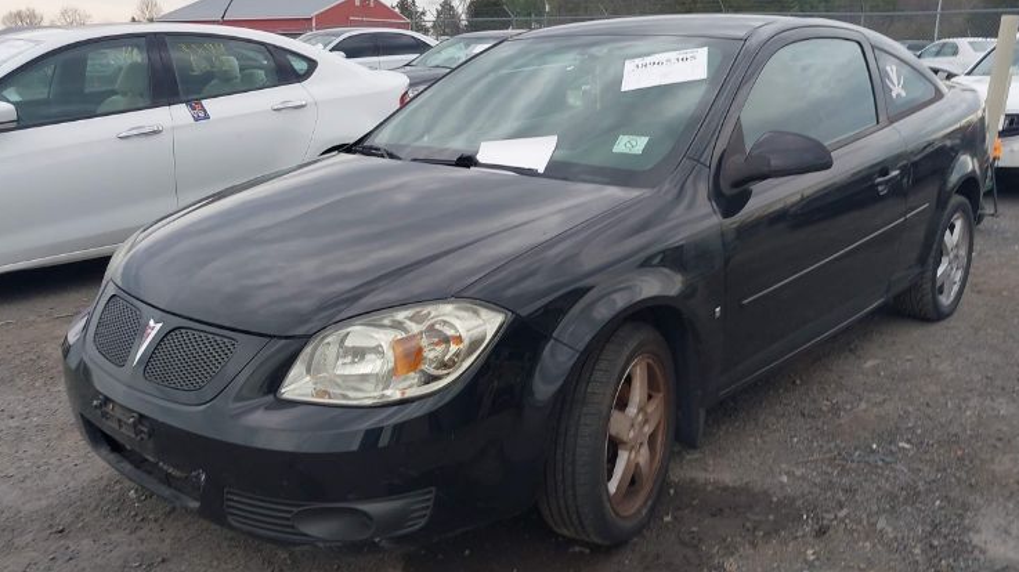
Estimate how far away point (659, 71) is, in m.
3.447
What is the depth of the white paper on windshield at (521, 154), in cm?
335.9
